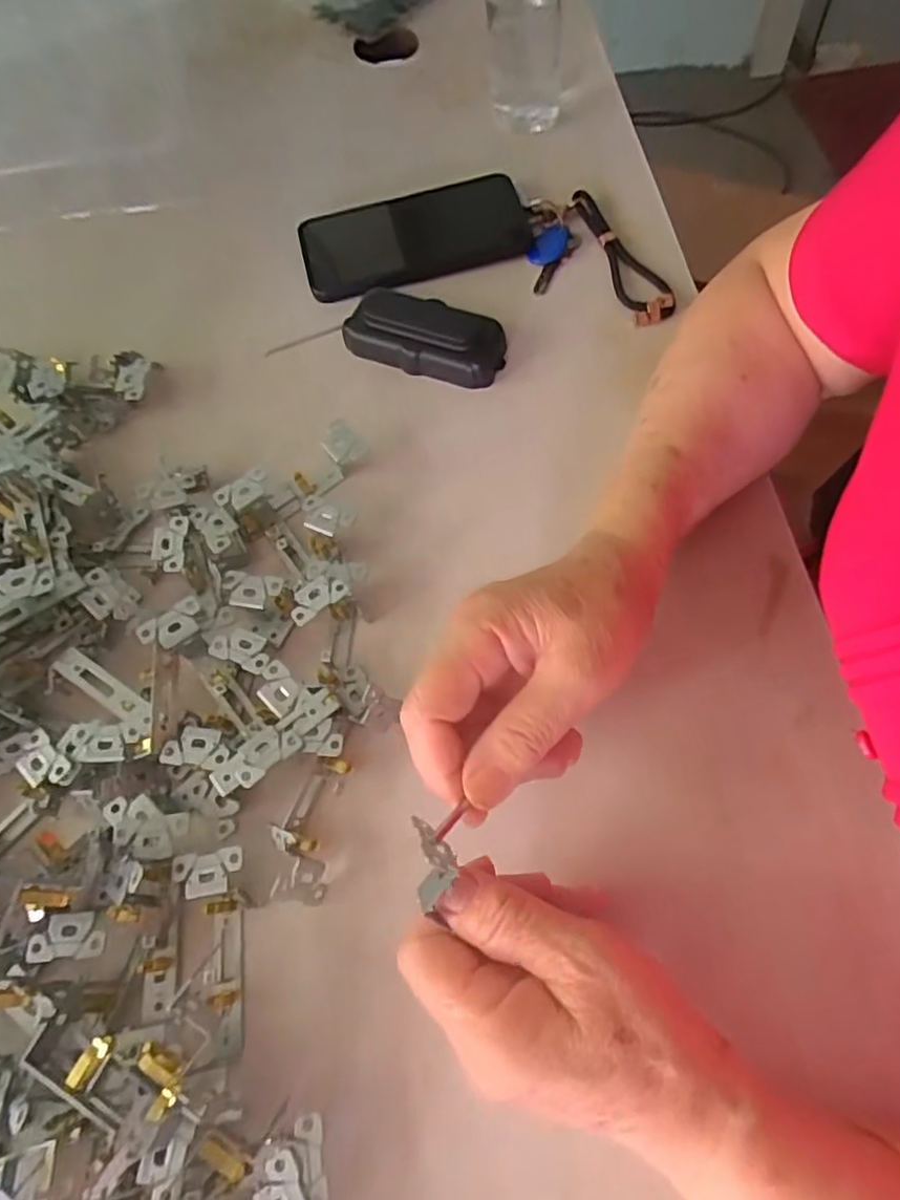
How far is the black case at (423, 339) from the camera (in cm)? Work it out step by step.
Opposite edges: (344, 320), (506, 359)
True size ≈ 11.3 cm
Apparent size = sqrt((506 - 344)^2 + (359 - 320)^2) = 167 px
Focal length ≈ 640 px
Depth = focal length * true size / apparent size = 640 * 11.3 / 167 = 43.3 cm
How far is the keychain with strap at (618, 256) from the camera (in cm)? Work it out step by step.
Opposite edges: (530, 200), (639, 326)
True size ≈ 12.2 cm
Apparent size = sqrt((639 - 530)^2 + (326 - 200)^2) = 167 px
Depth = focal length * true size / apparent size = 640 * 12.2 / 167 = 46.8 cm
